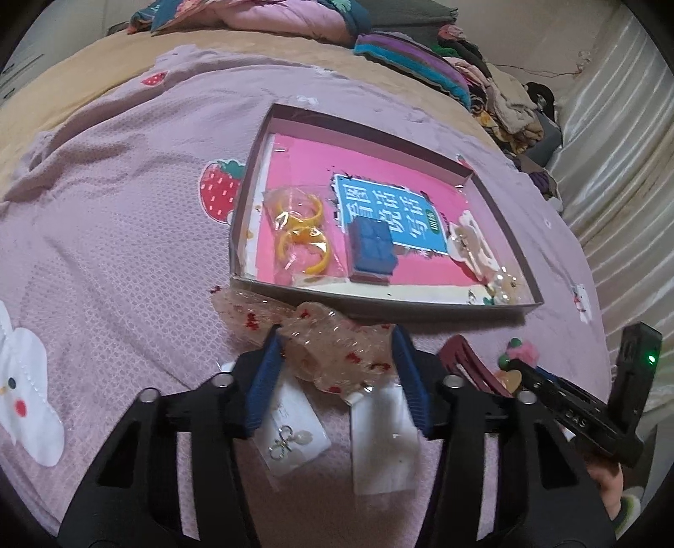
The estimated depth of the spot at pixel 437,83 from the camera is 87.7 centimeters.
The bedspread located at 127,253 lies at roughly 13.6 centimeters from the camera.
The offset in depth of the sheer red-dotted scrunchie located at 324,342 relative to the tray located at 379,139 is -17.4 centimeters.
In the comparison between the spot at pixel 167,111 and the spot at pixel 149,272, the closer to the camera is the spot at pixel 149,272.
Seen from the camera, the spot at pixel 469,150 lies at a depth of 48.6 centimeters.
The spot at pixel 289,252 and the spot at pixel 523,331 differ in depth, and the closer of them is the spot at pixel 289,252.
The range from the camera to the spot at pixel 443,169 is 33.6 centimeters.
